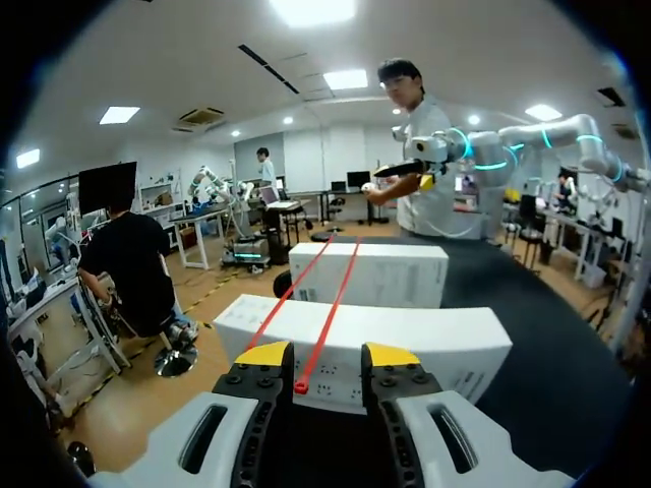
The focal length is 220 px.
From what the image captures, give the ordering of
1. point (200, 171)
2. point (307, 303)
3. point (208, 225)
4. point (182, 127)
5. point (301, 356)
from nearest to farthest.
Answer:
point (301, 356) → point (307, 303) → point (200, 171) → point (182, 127) → point (208, 225)

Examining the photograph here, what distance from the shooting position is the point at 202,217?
7.958 feet

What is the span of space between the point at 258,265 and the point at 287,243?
74.8cm

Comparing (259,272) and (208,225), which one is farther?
(208,225)

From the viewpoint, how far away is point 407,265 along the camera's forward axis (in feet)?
1.126

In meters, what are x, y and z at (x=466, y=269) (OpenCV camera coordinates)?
(0.379, 0.052, 0.515)

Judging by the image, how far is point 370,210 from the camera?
15.682 ft

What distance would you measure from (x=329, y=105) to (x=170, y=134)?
3.359 metres

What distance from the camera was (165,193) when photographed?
334.4cm

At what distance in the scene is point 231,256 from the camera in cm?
270.5

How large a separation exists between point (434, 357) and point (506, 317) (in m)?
0.306

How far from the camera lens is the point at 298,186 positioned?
5.385 m

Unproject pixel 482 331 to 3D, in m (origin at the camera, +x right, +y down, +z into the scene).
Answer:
(0.133, 0.070, 0.144)

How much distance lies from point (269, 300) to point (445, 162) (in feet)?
1.902

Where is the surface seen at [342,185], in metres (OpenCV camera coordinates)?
(0.262, -1.454, 4.601)

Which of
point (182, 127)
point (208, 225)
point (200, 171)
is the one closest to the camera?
point (200, 171)

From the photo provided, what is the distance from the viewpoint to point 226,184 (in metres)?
2.433

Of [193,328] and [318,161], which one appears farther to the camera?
[318,161]

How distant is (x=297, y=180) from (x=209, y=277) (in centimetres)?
369.4

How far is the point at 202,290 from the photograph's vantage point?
2.075 meters

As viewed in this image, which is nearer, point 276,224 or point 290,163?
point 276,224

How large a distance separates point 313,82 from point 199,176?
85.41 inches

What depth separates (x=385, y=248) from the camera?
1.250 feet
